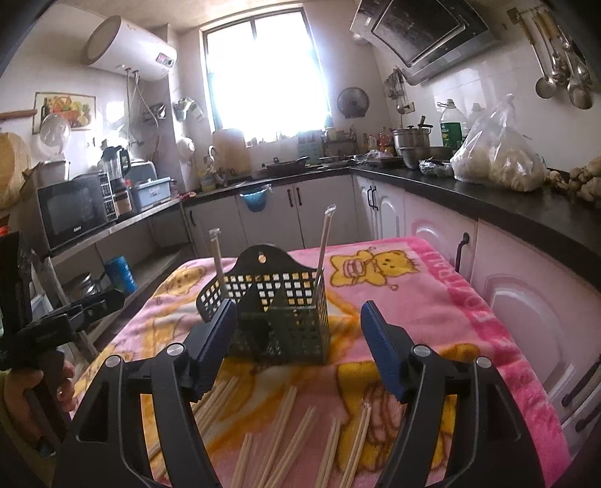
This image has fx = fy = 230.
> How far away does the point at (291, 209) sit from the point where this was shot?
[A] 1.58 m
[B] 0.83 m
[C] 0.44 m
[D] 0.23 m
[A]
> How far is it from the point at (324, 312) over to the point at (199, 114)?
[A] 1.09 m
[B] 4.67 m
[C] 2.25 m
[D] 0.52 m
[C]
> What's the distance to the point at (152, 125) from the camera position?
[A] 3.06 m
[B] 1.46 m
[B]
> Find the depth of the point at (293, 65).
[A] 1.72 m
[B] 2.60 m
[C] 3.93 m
[A]
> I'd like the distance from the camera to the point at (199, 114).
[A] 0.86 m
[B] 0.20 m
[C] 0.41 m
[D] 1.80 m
[D]
